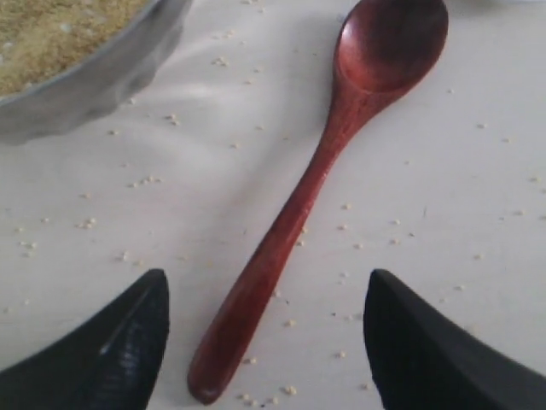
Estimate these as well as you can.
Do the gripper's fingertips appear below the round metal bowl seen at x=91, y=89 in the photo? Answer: Yes.
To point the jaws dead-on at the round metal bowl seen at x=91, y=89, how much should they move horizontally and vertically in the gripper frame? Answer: Left: 5.0 centimeters and up: 5.6 centimeters.
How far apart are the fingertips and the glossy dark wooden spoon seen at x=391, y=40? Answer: About 11.9 centimeters.
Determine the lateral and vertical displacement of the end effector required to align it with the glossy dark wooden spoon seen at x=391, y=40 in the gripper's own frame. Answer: Right: 5.1 centimeters and up: 6.7 centimeters.
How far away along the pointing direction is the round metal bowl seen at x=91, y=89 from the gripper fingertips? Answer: About 2.0 centimeters.
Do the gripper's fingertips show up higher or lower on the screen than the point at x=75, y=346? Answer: Higher.
